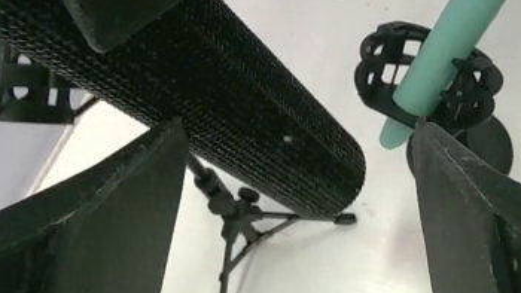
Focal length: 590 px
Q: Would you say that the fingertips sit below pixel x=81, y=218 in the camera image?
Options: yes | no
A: no
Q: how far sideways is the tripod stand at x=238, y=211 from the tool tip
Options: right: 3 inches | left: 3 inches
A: left: 3 inches
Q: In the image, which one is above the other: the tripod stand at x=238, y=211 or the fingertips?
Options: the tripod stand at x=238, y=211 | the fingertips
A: the fingertips
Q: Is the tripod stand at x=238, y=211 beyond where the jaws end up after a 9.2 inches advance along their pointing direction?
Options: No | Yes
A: No
